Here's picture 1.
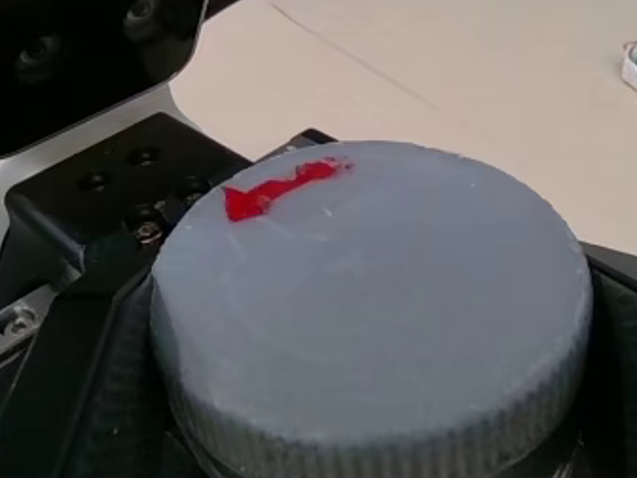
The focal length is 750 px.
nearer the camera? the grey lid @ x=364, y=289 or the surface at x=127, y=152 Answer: I'd say the grey lid @ x=364, y=289.
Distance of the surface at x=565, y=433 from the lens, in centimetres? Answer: About 8.1 cm.
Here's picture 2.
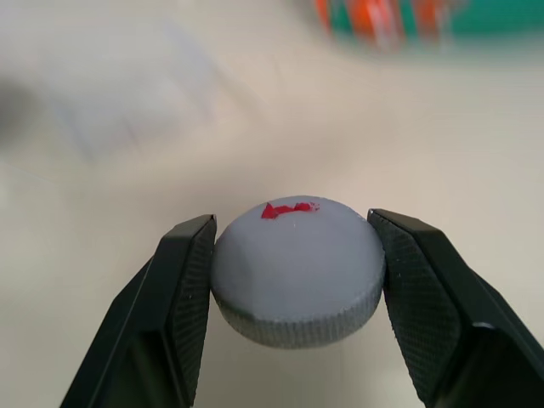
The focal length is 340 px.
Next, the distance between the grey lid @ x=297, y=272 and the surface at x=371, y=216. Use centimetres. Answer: Looks like 3.2 cm.
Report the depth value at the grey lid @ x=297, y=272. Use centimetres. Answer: The camera is 7.8 cm from the grey lid @ x=297, y=272.
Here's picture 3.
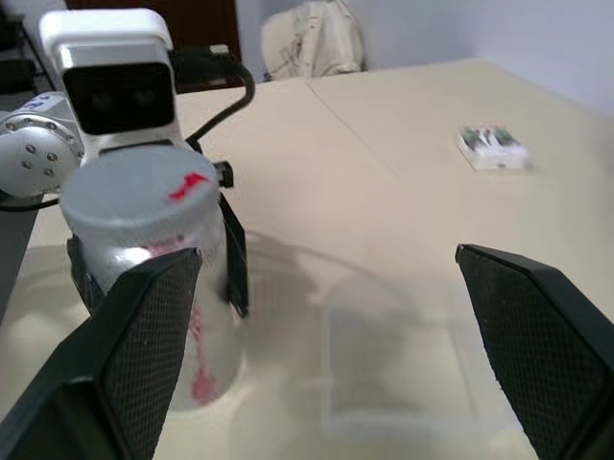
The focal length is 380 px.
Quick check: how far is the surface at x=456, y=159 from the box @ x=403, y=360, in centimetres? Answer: ~30.5 cm
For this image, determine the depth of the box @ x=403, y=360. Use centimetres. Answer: It's 26.8 cm away.
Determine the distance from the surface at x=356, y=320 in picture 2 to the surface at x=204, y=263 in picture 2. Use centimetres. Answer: ~3.8 cm
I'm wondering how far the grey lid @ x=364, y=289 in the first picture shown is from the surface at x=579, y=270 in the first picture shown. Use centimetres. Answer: Approximately 2.3 cm.
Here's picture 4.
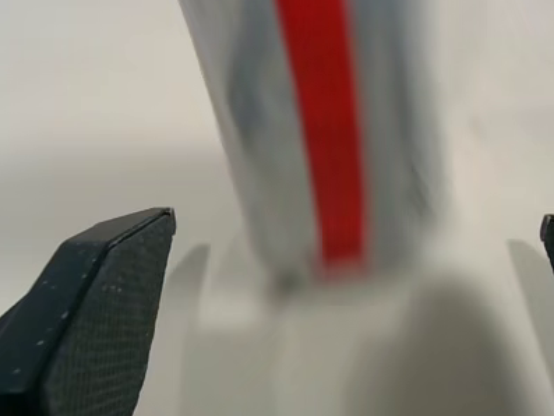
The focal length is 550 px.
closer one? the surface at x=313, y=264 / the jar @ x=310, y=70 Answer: The jar @ x=310, y=70 is closer.
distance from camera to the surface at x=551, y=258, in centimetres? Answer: Looks like 9.6 cm.
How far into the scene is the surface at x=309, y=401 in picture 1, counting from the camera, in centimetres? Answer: Depth: 7.0 cm.
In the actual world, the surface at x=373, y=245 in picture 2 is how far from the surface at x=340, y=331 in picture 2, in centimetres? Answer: About 2.5 cm, straight-line.
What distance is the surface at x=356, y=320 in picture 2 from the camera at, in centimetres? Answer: Roughly 7.5 cm from the viewpoint.
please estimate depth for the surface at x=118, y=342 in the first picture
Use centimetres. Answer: 7.5 cm or so.
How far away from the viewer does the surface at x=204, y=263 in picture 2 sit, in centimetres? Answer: Close to 8.2 cm.
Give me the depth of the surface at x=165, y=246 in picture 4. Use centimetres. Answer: Around 10.5 cm.
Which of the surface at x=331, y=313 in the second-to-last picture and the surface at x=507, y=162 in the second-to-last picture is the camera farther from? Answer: The surface at x=507, y=162 in the second-to-last picture is deeper.
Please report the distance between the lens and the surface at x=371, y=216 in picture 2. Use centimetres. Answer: Roughly 9.7 cm from the viewpoint.
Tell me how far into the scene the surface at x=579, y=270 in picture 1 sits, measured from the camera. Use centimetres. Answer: The camera is 8.1 cm from the surface at x=579, y=270 in picture 1.
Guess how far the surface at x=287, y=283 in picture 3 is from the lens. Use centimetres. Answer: Roughly 32.5 cm from the viewpoint.
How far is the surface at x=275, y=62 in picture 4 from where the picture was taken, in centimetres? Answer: About 8.2 cm from the camera.
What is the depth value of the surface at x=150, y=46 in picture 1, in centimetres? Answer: About 12.3 cm.
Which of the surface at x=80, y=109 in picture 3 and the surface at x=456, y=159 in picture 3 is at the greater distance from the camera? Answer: The surface at x=456, y=159 in picture 3 is more distant.
